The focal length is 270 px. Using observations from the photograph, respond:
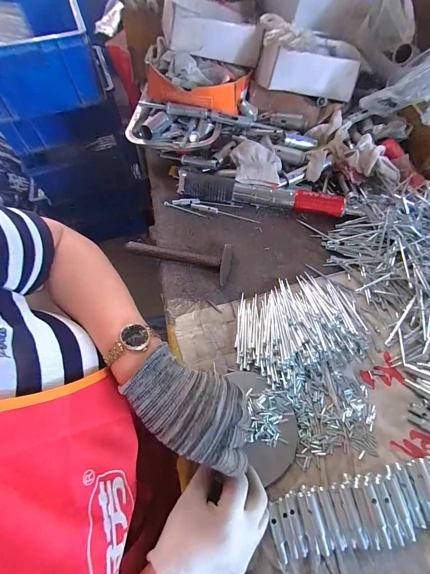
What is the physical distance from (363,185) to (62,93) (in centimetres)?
63.6

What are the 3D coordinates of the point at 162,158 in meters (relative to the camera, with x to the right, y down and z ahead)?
(-0.104, -0.252, 0.540)

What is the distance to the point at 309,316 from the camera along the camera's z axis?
1.290 feet

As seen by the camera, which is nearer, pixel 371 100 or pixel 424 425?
pixel 424 425

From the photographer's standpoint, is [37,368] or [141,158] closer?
[37,368]

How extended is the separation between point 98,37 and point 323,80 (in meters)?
0.452

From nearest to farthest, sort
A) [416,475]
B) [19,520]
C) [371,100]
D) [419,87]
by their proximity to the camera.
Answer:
[19,520] → [416,475] → [419,87] → [371,100]

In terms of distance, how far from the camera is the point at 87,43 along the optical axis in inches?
20.67

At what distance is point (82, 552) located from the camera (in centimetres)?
19.6

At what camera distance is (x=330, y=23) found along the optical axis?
1.697 feet

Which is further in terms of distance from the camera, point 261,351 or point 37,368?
point 261,351

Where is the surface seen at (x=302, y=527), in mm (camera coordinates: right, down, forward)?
(92, 254, 290)

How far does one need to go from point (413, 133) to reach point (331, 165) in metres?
0.172

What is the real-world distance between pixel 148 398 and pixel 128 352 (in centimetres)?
4.5

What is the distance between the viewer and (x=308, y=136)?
0.510 m

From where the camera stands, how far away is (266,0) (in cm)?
55.1

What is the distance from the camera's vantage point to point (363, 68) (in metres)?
0.532

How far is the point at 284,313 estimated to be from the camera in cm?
40.2

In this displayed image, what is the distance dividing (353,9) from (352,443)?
72.6 centimetres

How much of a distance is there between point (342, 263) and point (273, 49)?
0.373 meters

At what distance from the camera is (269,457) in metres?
0.319

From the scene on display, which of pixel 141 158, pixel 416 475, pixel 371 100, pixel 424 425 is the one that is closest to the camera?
pixel 416 475

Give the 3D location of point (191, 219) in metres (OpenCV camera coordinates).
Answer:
(-0.042, -0.120, 0.488)
